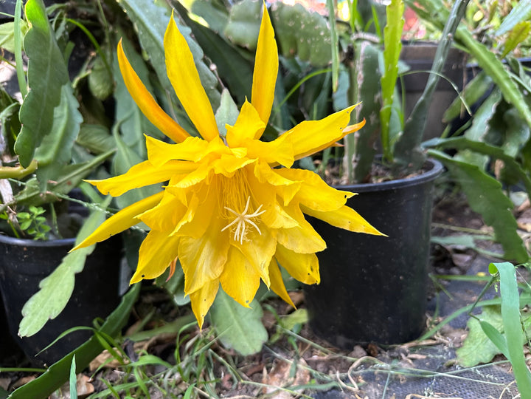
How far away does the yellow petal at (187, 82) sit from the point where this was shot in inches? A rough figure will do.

15 inches

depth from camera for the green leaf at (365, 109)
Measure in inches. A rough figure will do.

20 inches

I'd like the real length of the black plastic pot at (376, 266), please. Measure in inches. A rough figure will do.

7 inches

